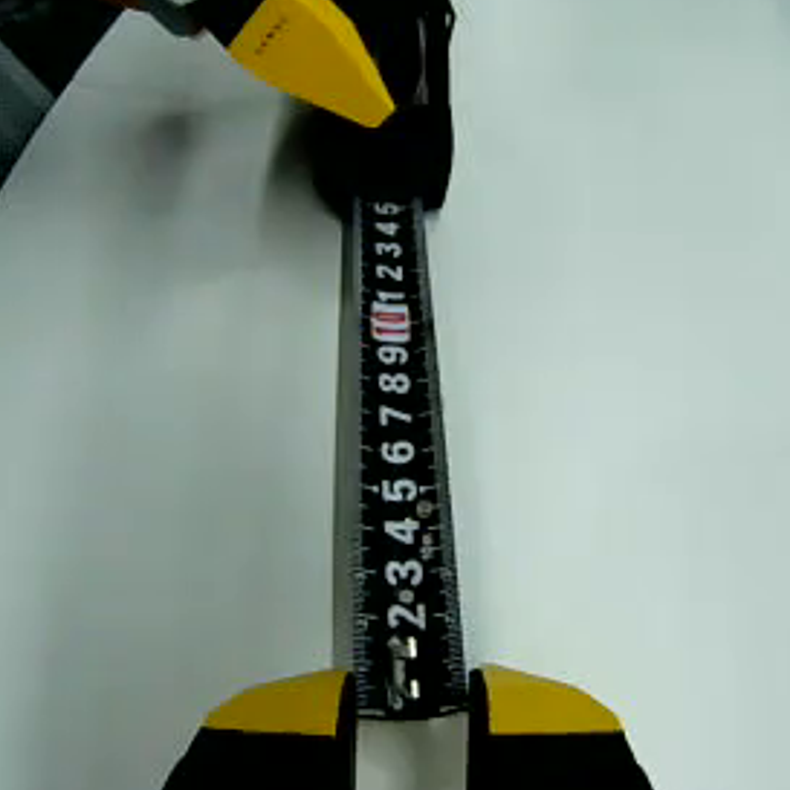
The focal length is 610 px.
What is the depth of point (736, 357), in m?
0.176
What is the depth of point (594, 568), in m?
0.145
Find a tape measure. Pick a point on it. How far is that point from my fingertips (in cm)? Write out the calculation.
Where the fingertips would meet: pixel (430, 646), depth ≈ 12.5 cm
Tape measure: pixel (400, 548), depth ≈ 12.2 cm
Ahead = object depth - fingertip depth = 12.2 - 12.5 = -0.3 cm
Right of the fingertips ≈ -0.6 cm
Down from the fingertips ≈ -2.4 cm
Distance = √(ahead² + right² + down²) = √((-0.3)² + (-0.6)² + (-2.4)²) = 2.5 cm
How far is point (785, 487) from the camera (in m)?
0.152
